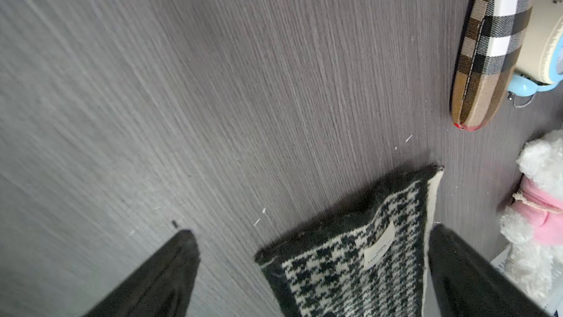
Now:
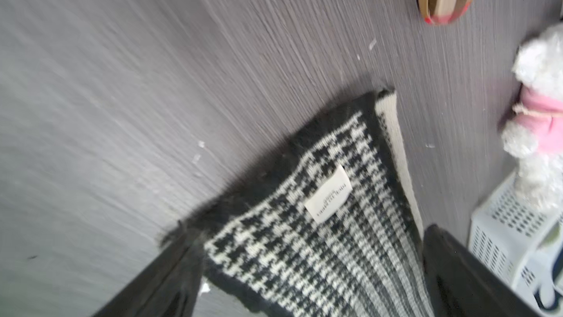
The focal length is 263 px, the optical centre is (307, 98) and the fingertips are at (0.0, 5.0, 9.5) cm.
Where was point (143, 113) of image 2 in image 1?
[231, 185]
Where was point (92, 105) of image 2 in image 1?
[200, 177]
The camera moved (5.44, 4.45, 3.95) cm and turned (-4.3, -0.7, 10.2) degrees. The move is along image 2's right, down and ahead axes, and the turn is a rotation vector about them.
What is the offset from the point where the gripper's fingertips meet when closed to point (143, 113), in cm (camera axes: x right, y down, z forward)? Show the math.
In image 1: (231, 185)
Lens distortion: small
Without the rotation = (231, 185) rotated by (4.3, 0.7, -10.2) degrees = (251, 175)
Disparity in x = 251 - 143 = 108 px
Pixels from centre = 251 - 307 = -56 px
Depth = (focal length * move right - pixels from centre * move ahead) / disparity = (263 * 5.44 - (-56) * 3.95) / 108 = (1430.72 - (-221.2)) / 108 = 1651.92 / 108 = 15.3 cm
Right of the camera = (x - centre x) * depth / focal length = (143 - 307) * 15.3 / 263 = -9.5 cm
Down from the camera = (y - centre y) * depth / focal length = (113 - 98) * 15.3 / 263 = 0.9 cm
Offset = (right, down, depth) - fingertips = (-9.5, 0.9, 15.3) - (0.0, 5.0, 9.5) = (-9.5, -4.1, 5.8) cm
Between the fingers? no
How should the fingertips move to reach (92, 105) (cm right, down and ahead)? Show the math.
In image 1: (200, 177)
Lens distortion: small
Without the rotation = (200, 177) rotated by (4.3, 0.7, -10.2) degrees = (220, 173)
Disparity in x = 220 - 92 = 128 px
Pixels from centre = 220 - 307 = -87 px
Depth = (focal length * move right - pixels from centre * move ahead) / disparity = (263 * 5.44 - (-87) * 3.95) / 128 = (1430.72 - (-343.65)) / 128 = 1774.37 / 128 = 13.9 cm
Right of the camera = (x - centre x) * depth / focal length = (92 - 307) * 13.9 / 263 = -11.4 cm
Down from the camera = (y - centre y) * depth / focal length = (105 - 98) * 13.9 / 263 = 0.4 cm
Offset = (right, down, depth) - fingertips = (-11.4, 0.4, 13.9) - (0.0, 5.0, 9.5) = (-11.4, -4.6, 4.4) cm
Between the fingers? no
